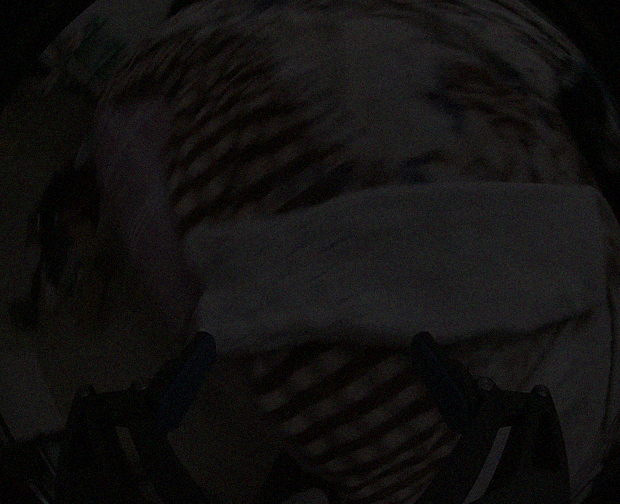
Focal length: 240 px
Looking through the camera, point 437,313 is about 13 cm away.
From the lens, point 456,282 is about 13 cm away.
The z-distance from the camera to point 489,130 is 16 cm.
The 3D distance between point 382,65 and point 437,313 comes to 23 cm.
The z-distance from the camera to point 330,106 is 17 cm.
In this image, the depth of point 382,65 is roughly 17 cm.
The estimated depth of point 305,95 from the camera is 17 cm.
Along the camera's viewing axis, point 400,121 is 16 cm out.
